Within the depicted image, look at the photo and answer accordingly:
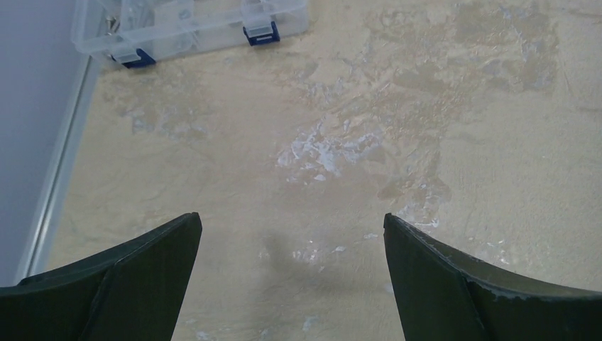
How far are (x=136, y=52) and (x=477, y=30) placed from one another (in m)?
0.284

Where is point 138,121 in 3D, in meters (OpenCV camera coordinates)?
(-0.146, -0.045, 0.266)

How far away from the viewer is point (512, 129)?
0.213 m

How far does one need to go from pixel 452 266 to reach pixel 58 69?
402 mm

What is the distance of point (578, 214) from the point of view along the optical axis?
0.192 metres

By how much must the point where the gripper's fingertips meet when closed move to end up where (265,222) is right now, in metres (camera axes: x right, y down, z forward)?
(-0.021, 0.011, 0.075)

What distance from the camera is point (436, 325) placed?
0.084 metres

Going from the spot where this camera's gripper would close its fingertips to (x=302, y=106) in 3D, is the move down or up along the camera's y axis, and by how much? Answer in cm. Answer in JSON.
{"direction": "up", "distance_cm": 7.7}

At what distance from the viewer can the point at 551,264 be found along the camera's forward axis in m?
0.187

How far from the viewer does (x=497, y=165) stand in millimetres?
208

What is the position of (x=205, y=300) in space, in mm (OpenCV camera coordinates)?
(-71, 90, 214)

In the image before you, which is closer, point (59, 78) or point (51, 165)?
point (51, 165)

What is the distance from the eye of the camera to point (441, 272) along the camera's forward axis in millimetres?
86

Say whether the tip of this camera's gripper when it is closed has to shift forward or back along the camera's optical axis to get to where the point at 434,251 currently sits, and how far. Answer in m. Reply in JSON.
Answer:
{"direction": "back", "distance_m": 0.049}

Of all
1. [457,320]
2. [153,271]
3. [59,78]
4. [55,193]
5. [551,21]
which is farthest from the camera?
[59,78]

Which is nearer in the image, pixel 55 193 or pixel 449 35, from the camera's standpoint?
pixel 449 35

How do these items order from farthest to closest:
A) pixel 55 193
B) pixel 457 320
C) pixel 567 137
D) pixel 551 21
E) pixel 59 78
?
pixel 59 78, pixel 55 193, pixel 551 21, pixel 567 137, pixel 457 320

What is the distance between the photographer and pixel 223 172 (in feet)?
0.785

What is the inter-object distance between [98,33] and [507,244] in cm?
36.3

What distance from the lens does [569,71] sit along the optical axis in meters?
0.219

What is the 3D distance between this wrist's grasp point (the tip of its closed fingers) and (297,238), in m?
0.071

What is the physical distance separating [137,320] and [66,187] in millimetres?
233

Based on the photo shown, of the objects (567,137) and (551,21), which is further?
(551,21)

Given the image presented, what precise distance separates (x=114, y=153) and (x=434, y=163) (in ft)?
0.854

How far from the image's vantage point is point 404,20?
0.252 meters

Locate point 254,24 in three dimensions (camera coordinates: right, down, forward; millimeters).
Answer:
(-41, -119, 243)

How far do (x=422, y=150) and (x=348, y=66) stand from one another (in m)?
0.091
